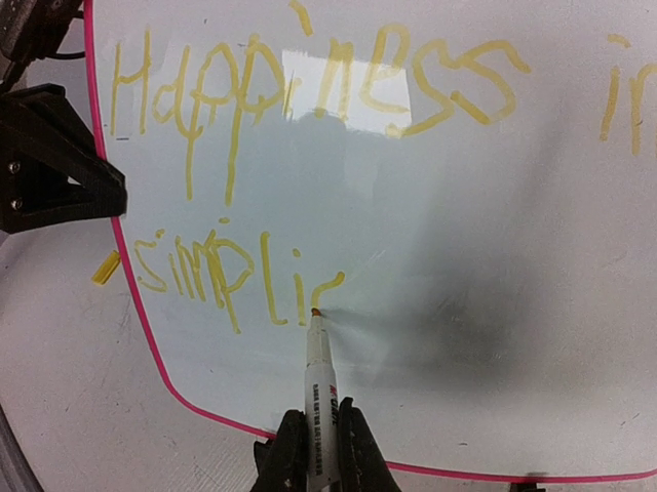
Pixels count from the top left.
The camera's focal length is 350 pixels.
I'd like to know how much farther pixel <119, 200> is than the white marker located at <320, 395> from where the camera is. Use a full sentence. The difference in camera distance, pixel <119, 200> minus the white marker located at <320, 395>, is 5.3 centimetres.
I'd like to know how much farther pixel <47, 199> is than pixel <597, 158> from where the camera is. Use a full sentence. The difference in camera distance, pixel <47, 199> minus pixel <597, 158>, is 6.2 centimetres.
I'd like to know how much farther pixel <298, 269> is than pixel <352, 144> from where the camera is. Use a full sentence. The difference in camera distance, pixel <298, 269> minus pixel <352, 144>, is 2.7 centimetres.
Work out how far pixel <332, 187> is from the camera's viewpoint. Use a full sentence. The range from the camera to pixel <332, 187> is 11.9 centimetres.
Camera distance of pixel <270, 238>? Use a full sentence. The distance between the lens and pixel <270, 238> is 13.5 centimetres.
